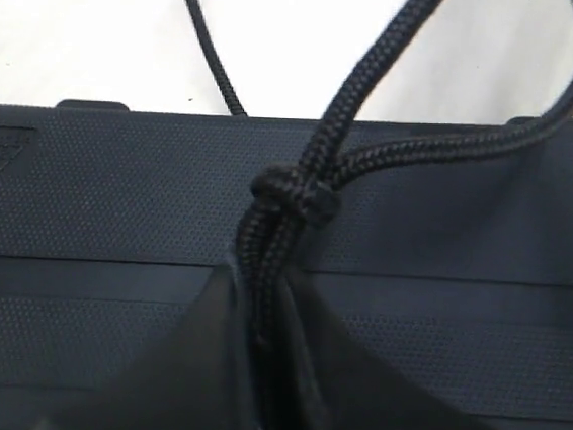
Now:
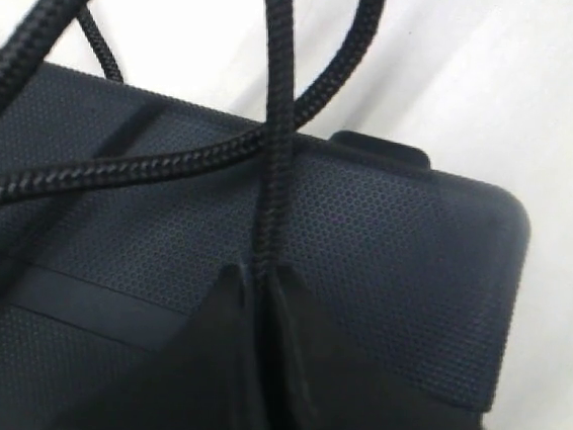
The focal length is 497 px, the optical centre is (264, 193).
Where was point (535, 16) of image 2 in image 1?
[562, 52]
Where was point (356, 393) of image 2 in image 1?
on the gripper
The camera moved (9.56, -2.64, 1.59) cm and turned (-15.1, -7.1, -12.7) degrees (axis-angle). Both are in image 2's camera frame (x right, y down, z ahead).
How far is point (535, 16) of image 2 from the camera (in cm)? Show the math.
Same point in image 1: (562, 52)
Lens distortion: small
Corrected for the turn = (562, 52) rotated by (15.1, 7.1, 12.7) degrees = (738, -31)
Parallax in x = 738 - 535 = 203 px
Pixels from centre = 738 - 264 = 474 px
Depth = (focal length * move right - pixels from centre * move ahead) / parallax = (497 * 9.56 - 474 * 1.59) / 203 = (4751.32 - 753.66) / 203 = 3997.66 / 203 = 19.7 cm
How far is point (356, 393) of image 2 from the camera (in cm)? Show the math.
Same point in image 1: it moves with the camera, so can't triangulate
Estimated depth: about 6.5 cm
